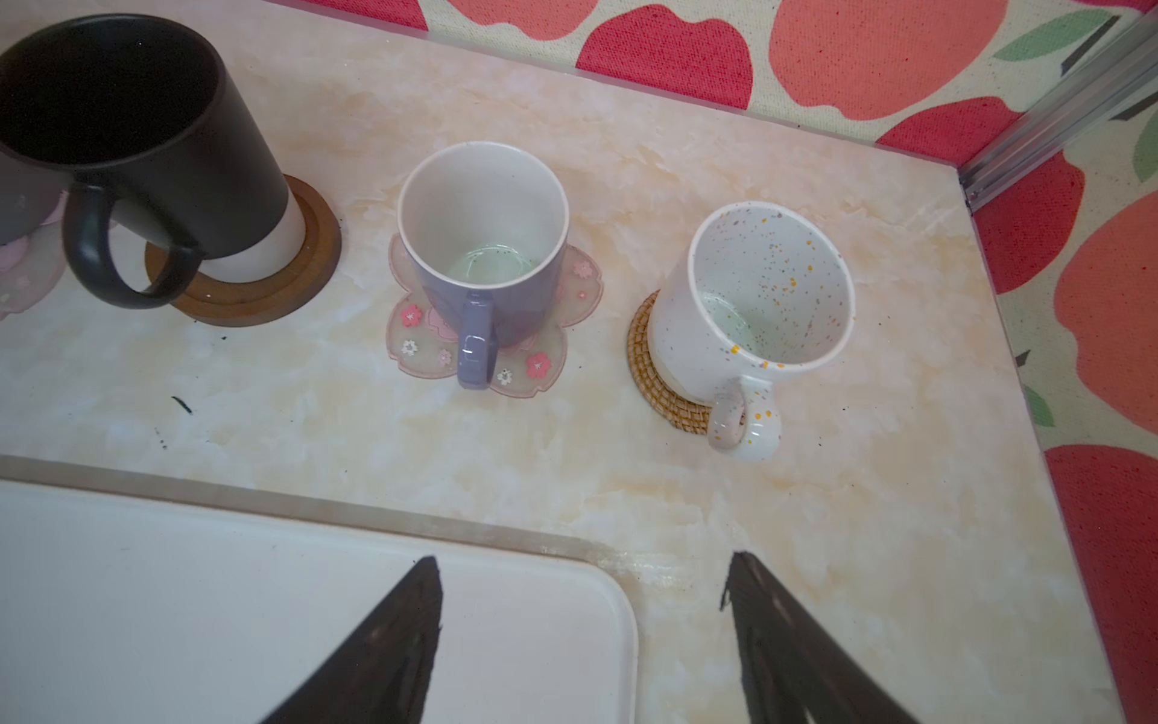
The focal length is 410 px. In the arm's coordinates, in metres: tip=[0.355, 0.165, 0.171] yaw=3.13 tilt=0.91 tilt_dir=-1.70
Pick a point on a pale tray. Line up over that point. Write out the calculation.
Pale tray: pixel (249, 595)
Where the gripper would land: (544, 564)
Gap right in the image ≈ -0.151 m
Gap up in the image ≈ -0.014 m
Image right, in the arm's axes = (cos(yaw), sin(yaw)) = (cos(3.13), sin(3.13)) = (-1.000, 0.012)
Image up, in the arm's axes = (-sin(yaw), cos(yaw)) = (-0.012, -1.000)
Move = gap right · image right + gap up · image up = -0.151 · (-1.000, 0.012) + (-0.014) · (-0.012, -1.000) = (0.151, 0.012) m
Target = tip + move = (0.355, 0.165) + (0.151, 0.012) = (0.506, 0.177) m
Length of the move = √(0.151² + 0.012²) = 0.151 m
Already lined up (within 0.02 m)? 0.151 ≥ 0.02, so no
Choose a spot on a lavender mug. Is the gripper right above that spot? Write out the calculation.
Lavender mug: pixel (483, 251)
Where the gripper would land: (544, 564)
Gap right in the image ≈ -0.054 m
Gap up in the image ≈ 0.190 m
Image right, in the arm's axes = (cos(yaw), sin(yaw)) = (cos(3.13), sin(3.13)) = (-1.000, 0.012)
Image up, in the arm's axes = (-sin(yaw), cos(yaw)) = (-0.012, -1.000)
Move = gap right · image right + gap up · image up = -0.054 · (-1.000, 0.012) + 0.190 · (-0.012, -1.000) = (0.052, -0.191) m
Target = tip + move = (0.355, 0.165) + (0.052, -0.191) = (0.407, -0.026) m
Length of the move = √(0.052² + (-0.191)²) = 0.198 m
Lined up (within 0.02 m)? 0.198 ≥ 0.02, so no
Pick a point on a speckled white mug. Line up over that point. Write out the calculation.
Speckled white mug: pixel (765, 289)
Where the gripper would land: (544, 564)
Gap right in the image ≈ 0.135 m
Gap up in the image ≈ 0.154 m
Image right, in the arm's axes = (cos(yaw), sin(yaw)) = (cos(3.13), sin(3.13)) = (-1.000, 0.012)
Image up, in the arm's axes = (-sin(yaw), cos(yaw)) = (-0.012, -1.000)
Move = gap right · image right + gap up · image up = 0.135 · (-1.000, 0.012) + 0.154 · (-0.012, -1.000) = (-0.137, -0.152) m
Target = tip + move = (0.355, 0.165) + (-0.137, -0.152) = (0.218, 0.013) m
Length of the move = √((-0.137)² + (-0.152)²) = 0.205 m
Already lined up (within 0.02 m)? 0.205 ≥ 0.02, so no
